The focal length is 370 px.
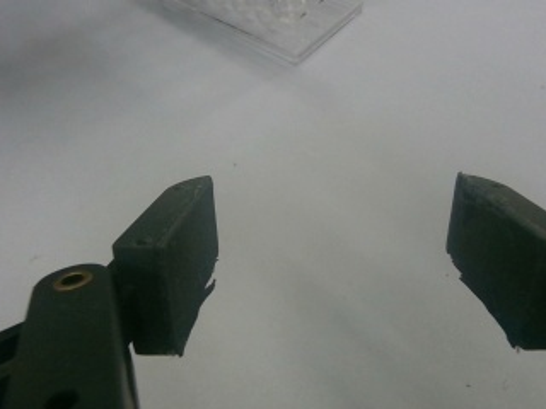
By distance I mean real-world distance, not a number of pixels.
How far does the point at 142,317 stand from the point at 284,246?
0.375 feet

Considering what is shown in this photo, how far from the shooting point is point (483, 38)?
248 millimetres

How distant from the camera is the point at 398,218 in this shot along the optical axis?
18.4 centimetres

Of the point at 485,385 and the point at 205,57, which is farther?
the point at 205,57

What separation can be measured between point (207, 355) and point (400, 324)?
8.5cm

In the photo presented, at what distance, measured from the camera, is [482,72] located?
0.760 feet

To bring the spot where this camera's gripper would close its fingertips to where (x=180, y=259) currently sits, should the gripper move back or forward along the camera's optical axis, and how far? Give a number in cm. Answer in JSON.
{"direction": "back", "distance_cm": 3.2}

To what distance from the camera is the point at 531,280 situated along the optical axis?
6.9 cm

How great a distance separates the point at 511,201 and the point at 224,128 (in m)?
0.180

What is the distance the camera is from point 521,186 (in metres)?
0.184

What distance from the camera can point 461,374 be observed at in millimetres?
144

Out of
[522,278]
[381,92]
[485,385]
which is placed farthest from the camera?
[381,92]

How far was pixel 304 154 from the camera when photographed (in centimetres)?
21.4

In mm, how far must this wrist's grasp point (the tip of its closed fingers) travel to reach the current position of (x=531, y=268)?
53

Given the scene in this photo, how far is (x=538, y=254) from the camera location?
67 millimetres

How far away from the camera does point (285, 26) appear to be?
10.51 inches

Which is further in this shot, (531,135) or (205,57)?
(205,57)

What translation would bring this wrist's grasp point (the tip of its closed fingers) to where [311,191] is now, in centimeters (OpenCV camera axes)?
(0.2, -1.3, 8.9)

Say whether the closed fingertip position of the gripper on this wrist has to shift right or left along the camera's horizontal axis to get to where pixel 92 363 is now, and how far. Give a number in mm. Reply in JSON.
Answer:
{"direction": "left", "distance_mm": 44}

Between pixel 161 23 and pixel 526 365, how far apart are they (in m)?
0.325

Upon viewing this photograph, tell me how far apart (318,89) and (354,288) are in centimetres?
13.5

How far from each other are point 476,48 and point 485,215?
0.217 metres

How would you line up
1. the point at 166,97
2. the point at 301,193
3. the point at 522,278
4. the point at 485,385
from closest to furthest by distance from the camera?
the point at 522,278, the point at 485,385, the point at 301,193, the point at 166,97

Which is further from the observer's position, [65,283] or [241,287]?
[241,287]

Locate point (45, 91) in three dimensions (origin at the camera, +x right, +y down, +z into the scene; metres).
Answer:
(-0.157, -0.079, 0.271)

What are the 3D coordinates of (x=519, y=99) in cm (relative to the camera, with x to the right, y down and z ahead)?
(15.3, -6.5, 21.6)

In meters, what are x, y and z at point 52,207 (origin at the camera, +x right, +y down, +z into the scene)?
(-0.121, 0.001, 0.215)
